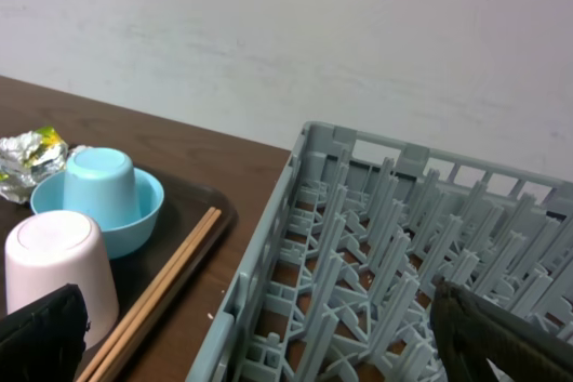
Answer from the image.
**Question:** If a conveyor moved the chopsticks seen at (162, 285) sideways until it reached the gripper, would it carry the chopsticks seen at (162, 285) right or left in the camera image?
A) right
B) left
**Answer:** A

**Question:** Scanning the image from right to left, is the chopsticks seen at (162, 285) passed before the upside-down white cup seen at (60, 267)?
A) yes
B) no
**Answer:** A

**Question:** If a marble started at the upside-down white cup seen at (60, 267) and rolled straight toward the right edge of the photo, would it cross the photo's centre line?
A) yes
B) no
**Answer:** A

